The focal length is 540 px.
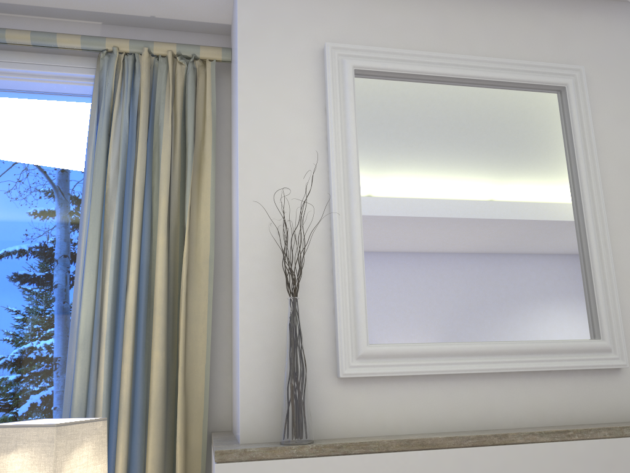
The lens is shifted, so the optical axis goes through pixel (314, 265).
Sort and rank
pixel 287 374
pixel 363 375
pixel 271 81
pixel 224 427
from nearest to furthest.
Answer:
pixel 287 374 → pixel 363 375 → pixel 271 81 → pixel 224 427

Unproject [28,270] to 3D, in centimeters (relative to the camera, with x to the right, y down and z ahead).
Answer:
(-91, 2, 174)

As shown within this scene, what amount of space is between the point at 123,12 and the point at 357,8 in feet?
2.60

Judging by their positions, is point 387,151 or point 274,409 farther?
point 387,151

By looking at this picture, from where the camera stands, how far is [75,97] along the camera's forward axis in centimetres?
188

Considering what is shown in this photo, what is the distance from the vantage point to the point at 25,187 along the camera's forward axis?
1.79m

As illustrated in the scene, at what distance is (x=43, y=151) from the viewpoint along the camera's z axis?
1.82m

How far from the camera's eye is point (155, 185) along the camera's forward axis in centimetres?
172

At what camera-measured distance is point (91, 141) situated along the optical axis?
174 centimetres

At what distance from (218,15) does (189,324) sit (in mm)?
1047

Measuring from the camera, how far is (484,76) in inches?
64.2

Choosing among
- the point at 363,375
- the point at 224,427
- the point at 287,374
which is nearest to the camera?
the point at 287,374

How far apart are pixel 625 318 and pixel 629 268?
157 mm

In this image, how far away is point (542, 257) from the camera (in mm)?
1574

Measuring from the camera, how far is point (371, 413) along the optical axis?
1392 mm

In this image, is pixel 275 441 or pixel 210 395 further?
pixel 210 395

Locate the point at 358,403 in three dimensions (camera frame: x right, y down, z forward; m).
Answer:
(0.11, 0.35, 1.39)

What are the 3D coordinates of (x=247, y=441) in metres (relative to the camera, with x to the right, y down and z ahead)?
(-0.16, 0.42, 1.32)

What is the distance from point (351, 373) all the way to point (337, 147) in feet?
2.00

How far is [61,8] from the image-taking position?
1.79 metres

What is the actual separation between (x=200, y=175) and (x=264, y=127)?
1.22ft

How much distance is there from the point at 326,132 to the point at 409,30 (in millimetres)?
443

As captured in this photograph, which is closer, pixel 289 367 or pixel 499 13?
pixel 289 367
